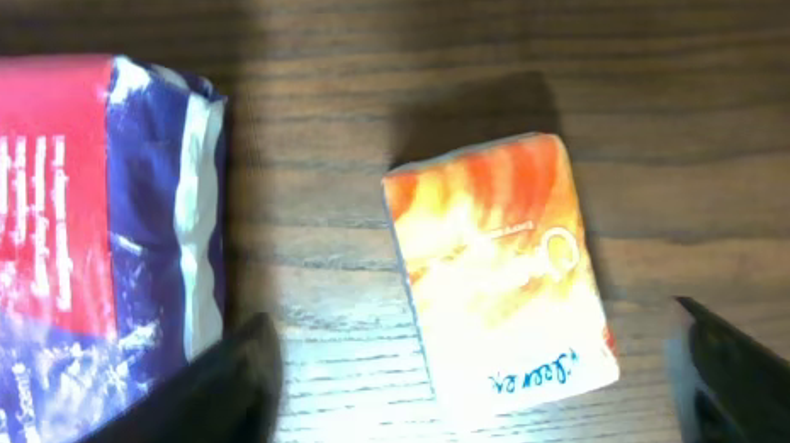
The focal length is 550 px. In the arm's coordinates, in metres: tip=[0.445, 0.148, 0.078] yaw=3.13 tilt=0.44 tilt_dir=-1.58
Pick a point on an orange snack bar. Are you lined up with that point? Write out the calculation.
Orange snack bar: at (488, 226)
Spot straight below the gripper: (459, 293)
Error right in the image ≈ 0.007 m
Error up in the image ≈ 0.017 m
Image right, in the arm's axes = (cos(yaw), sin(yaw)) = (cos(3.13), sin(3.13)) = (-1.000, 0.012)
Image up, in the arm's axes = (-sin(yaw), cos(yaw)) = (-0.012, -1.000)
Move = error right · image right + error up · image up = 0.007 · (-1.000, 0.012) + 0.017 · (-0.012, -1.000) = (-0.007, -0.017) m
New position = tip + move = (0.445, 0.148) + (-0.007, -0.017) = (0.438, 0.131) m
Distance to move = √((-0.007)² + (-0.017)²) = 0.018 m
Lined up (within 0.02 m)? 0.018 < 0.02, so yes
